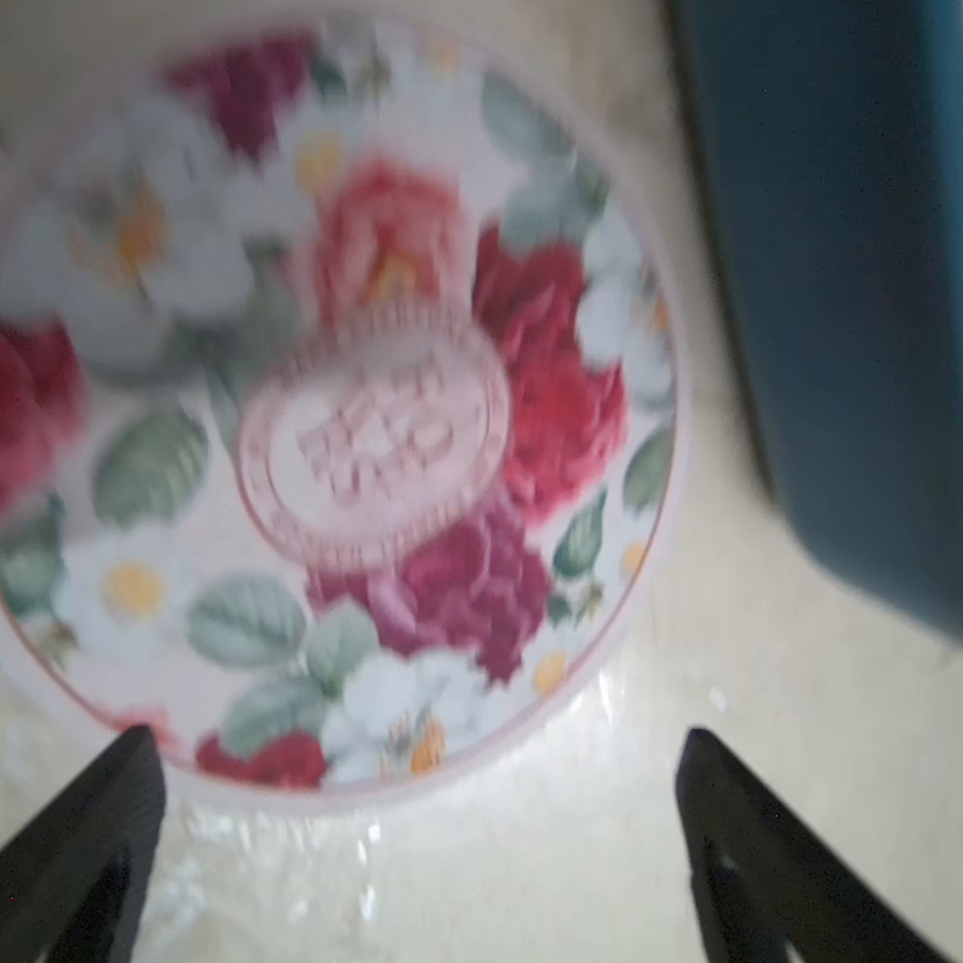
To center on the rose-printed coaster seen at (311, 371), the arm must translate left.
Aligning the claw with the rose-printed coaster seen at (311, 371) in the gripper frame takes 2.9 centimetres to the left and 3.9 centimetres up.
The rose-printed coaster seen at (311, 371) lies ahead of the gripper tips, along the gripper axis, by 5.9 centimetres.
